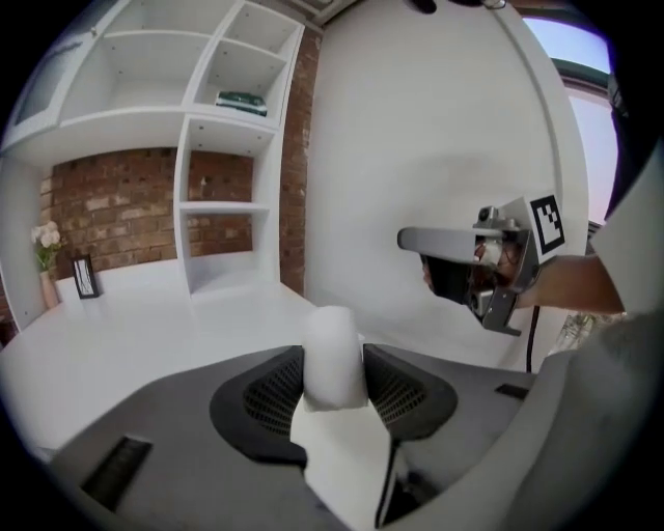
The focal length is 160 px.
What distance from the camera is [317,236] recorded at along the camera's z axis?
86.0 cm

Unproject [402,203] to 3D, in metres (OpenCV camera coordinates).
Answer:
(0.244, -0.219, 0.509)

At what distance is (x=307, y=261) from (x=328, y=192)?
428mm

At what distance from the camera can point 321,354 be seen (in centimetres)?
9.0

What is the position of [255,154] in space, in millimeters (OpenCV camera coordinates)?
(-323, -466, 534)

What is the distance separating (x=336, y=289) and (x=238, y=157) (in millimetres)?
820

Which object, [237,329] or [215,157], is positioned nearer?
[237,329]

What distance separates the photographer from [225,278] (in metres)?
0.51

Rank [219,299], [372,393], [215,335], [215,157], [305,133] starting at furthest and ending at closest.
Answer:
1. [305,133]
2. [215,157]
3. [219,299]
4. [215,335]
5. [372,393]

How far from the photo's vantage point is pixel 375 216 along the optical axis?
0.59 meters

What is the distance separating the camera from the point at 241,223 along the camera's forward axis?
68.4cm

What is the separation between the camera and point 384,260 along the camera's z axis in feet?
1.95

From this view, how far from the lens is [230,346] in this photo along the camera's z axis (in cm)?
23.5

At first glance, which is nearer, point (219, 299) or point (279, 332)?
point (279, 332)

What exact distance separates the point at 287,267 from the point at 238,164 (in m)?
0.61

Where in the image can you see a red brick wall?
(126,208)

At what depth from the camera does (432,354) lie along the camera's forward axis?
19.21 inches

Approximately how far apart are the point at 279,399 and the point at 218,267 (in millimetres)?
679
